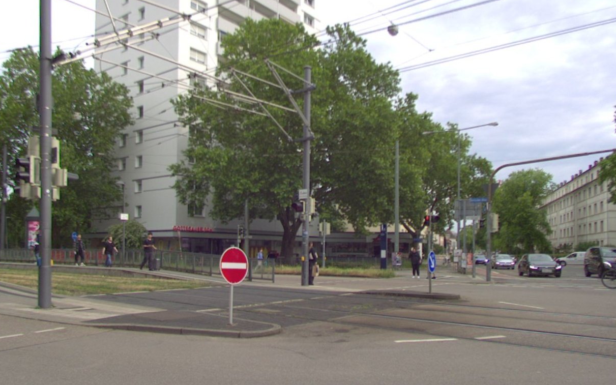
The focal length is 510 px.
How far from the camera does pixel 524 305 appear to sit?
42.3 ft

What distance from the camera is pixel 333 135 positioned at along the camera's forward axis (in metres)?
48.8

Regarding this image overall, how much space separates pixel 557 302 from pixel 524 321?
179 inches

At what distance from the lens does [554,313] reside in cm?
1128

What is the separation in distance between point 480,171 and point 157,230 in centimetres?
3787

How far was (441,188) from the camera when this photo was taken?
6008 centimetres

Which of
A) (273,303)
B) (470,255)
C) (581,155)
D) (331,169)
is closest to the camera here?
(273,303)

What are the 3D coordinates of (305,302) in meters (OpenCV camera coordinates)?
(-0.06, 2.74, 12.90)

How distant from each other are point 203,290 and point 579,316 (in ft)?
34.9

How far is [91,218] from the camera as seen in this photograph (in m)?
61.3

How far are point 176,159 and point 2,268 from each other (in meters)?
24.3

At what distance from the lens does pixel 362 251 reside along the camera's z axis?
72539mm

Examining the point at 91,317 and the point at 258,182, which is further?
the point at 258,182

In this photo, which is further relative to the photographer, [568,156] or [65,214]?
[65,214]

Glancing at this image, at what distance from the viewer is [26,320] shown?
906 centimetres

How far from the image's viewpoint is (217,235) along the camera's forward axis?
56.5 meters

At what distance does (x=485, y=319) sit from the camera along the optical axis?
9945mm

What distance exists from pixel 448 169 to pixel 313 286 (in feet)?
145

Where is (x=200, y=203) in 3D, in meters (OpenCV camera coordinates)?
(-10.03, 0.95, 46.44)

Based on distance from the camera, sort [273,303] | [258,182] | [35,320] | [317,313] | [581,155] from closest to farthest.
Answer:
1. [35,320]
2. [317,313]
3. [273,303]
4. [581,155]
5. [258,182]

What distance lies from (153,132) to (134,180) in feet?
19.3

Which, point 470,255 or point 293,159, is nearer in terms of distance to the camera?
point 470,255

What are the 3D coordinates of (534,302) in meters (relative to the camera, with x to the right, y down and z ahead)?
(5.85, 2.79, 13.45)
